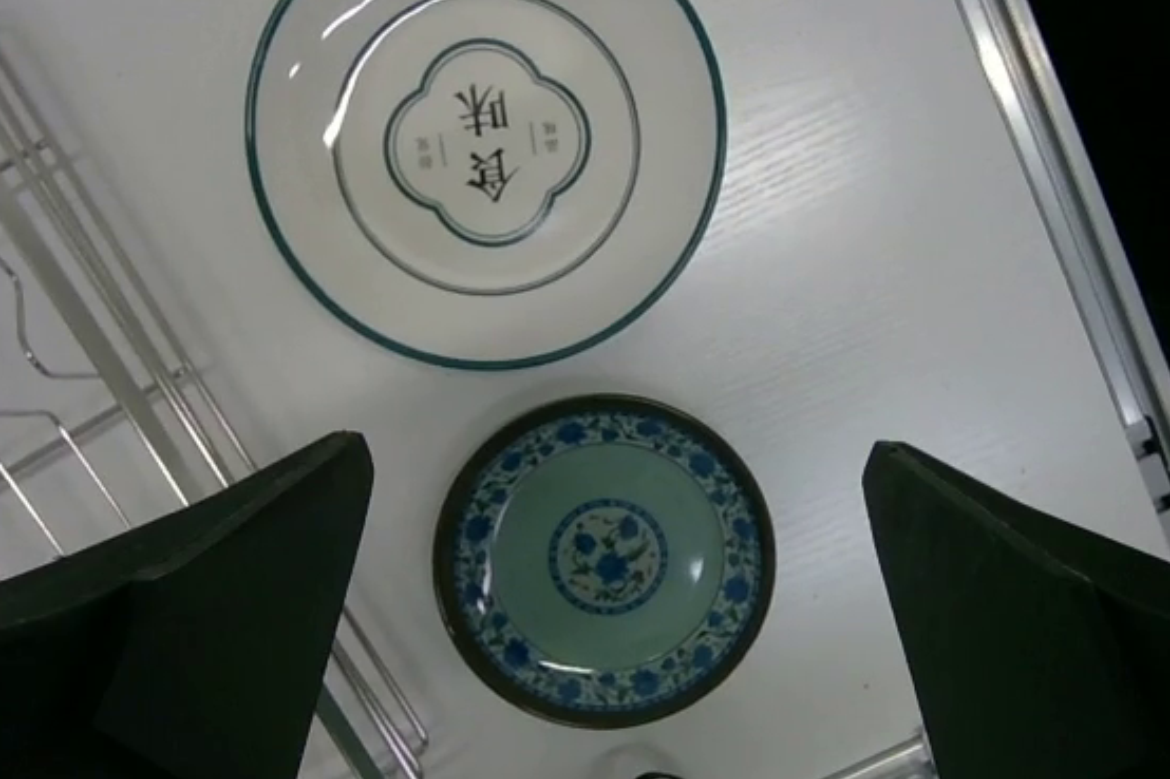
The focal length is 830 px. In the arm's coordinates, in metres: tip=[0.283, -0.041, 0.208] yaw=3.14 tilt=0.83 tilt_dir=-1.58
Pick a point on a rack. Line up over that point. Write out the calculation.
Rack: pixel (83, 427)
Spot straight below the gripper: (610, 372)
Gap right in the image ≈ -0.233 m
Gap up in the image ≈ -0.023 m
Image right, in the arm's axes = (cos(yaw), sin(yaw)) = (cos(3.14), sin(3.14)) = (-1.000, 0.002)
Image up, in the arm's axes = (-sin(yaw), cos(yaw)) = (-0.002, -1.000)
Move = gap right × image right + gap up × image up = -0.233 × (-1.000, 0.002) + (-0.023) × (-0.002, -1.000) = (0.233, 0.023) m
New position = tip + move = (0.283, -0.041) + (0.233, 0.023) = (0.516, -0.018) m
Distance to move = √(0.233² + 0.023²) = 0.234 m
Lined up before the move (within 0.02 m)? 0.234 ≥ 0.02, so no
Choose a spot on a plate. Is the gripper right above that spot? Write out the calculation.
Plate: pixel (486, 125)
Spot straight below the gripper: (610, 372)
Gap right in the image ≈ -0.053 m
Gap up in the image ≈ 0.108 m
Image right, in the arm's axes = (cos(yaw), sin(yaw)) = (cos(3.14), sin(3.14)) = (-1.000, 0.002)
Image up, in the arm's axes = (-sin(yaw), cos(yaw)) = (-0.002, -1.000)
Move = gap right × image right + gap up × image up = -0.053 × (-1.000, 0.002) + 0.108 × (-0.002, -1.000) = (0.053, -0.108) m
New position = tip + move = (0.283, -0.041) + (0.053, -0.108) = (0.336, -0.149) m
Distance to move = √(0.053² + (-0.108)²) = 0.120 m
Lined up (within 0.02 m)? 0.120 ≥ 0.02, so no
